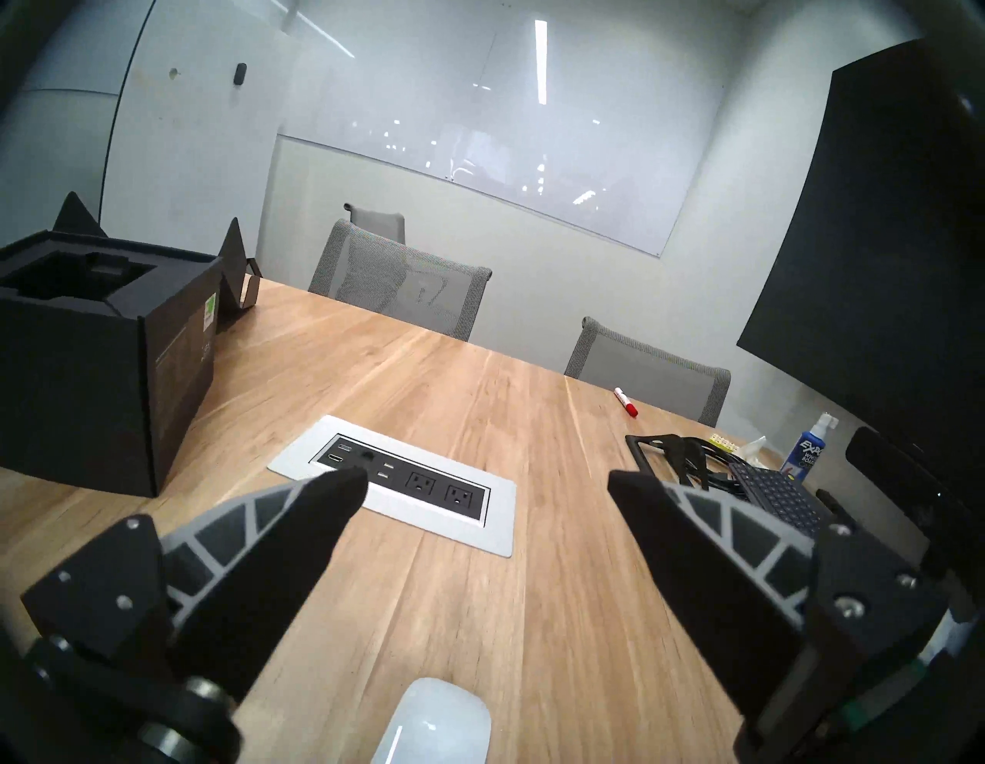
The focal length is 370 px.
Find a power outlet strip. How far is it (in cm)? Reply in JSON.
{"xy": [453, 500], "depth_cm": 38.4}
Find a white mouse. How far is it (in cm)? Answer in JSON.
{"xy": [439, 722], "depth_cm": 17.9}
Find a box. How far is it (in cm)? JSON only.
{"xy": [131, 319], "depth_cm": 20.0}
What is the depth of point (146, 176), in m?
1.456
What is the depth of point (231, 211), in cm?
214.6
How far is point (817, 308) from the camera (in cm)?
77.5
